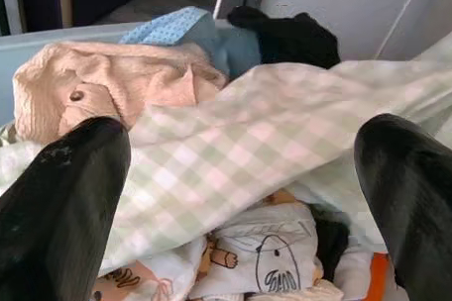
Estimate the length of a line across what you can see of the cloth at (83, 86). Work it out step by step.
Actual size ≈ 19.3 cm
Edge pixels: (15, 100), (207, 63)
Size in pixels = √((207 - 15)² + (100 - 63)²) = 196 px
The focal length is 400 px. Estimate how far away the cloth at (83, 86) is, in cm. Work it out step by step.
Distance from the camera = focal length · actual size / size in pixels = 400 · 19.3 / 196 = 39.4 cm
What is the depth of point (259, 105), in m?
0.310
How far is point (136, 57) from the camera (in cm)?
41.7
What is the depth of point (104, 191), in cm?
8.5
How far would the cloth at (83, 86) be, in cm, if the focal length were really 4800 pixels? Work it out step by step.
Distance from the camera = focal length · actual size / size in pixels = 4800 · 19.3 / 196 = 472.7 cm
